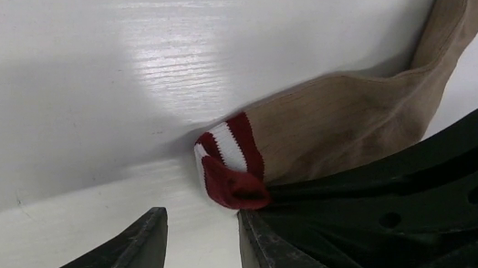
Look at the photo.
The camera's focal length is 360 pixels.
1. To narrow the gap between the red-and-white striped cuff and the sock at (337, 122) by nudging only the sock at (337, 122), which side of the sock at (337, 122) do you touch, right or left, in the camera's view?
right
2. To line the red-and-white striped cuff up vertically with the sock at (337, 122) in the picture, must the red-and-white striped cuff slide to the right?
yes
